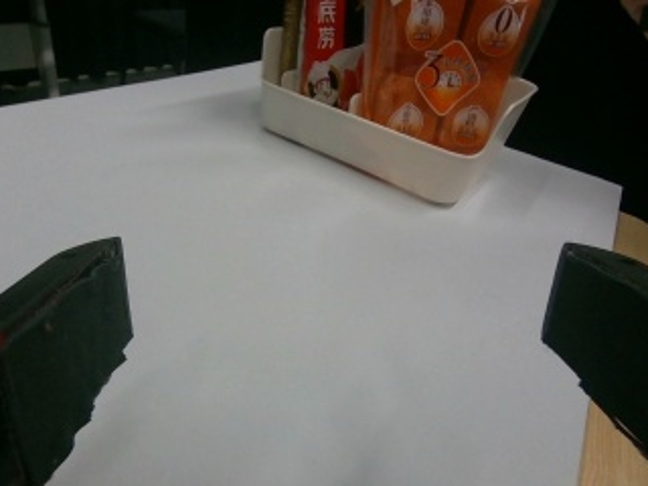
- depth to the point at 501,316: 27.9 cm
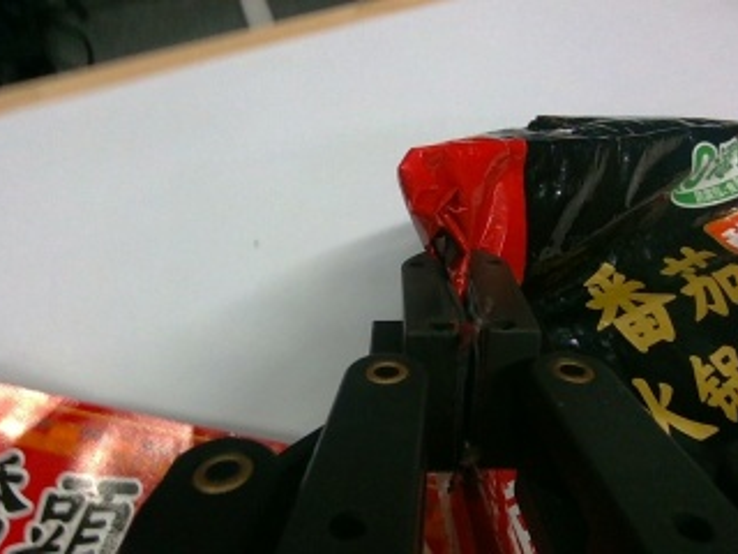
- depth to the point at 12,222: 22.3 cm
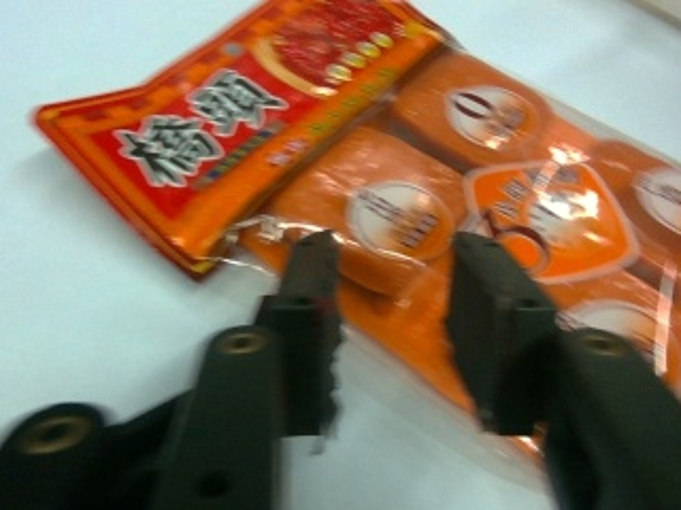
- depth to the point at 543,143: 18.1 cm
